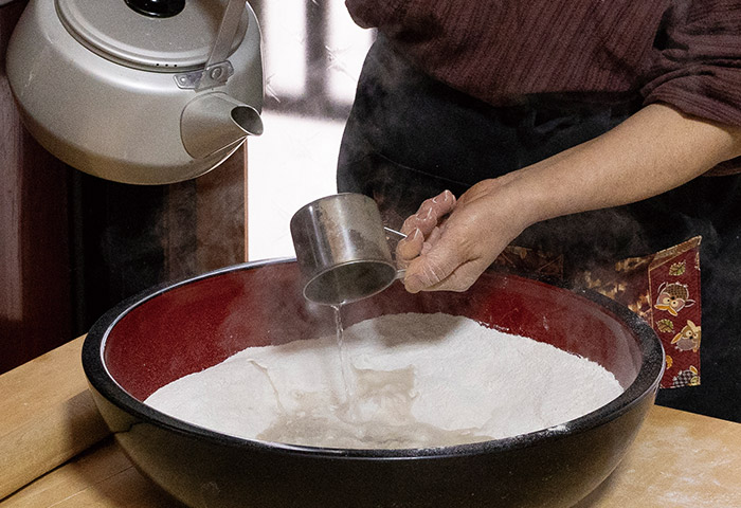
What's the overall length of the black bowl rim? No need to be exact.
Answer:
The physical length of the black bowl rim comes to roughly 0.42 m.
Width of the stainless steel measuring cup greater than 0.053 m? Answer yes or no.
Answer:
Yes.
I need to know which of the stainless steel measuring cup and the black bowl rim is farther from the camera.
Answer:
Between the stainless steel measuring cup and the black bowl rim, the object deeper in the scene is the stainless steel measuring cup.
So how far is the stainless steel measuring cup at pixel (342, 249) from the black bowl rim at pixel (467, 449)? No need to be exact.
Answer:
The black bowl rim at pixel (467, 449) lies at a distance from the stainless steel measuring cup at pixel (342, 249) of about 0.26 m.
